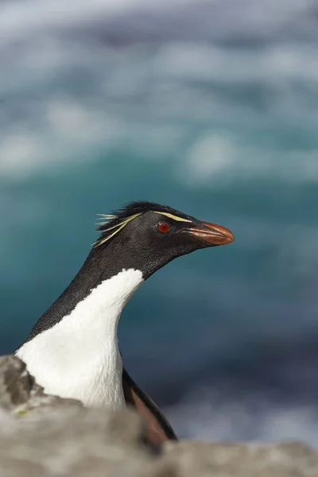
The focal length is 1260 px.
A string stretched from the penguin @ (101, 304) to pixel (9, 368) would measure 103 millimeters.
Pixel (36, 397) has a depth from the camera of 1095 millimeters.
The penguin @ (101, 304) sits 1154 millimeters from the camera.
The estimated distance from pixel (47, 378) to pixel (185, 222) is 204 millimeters.
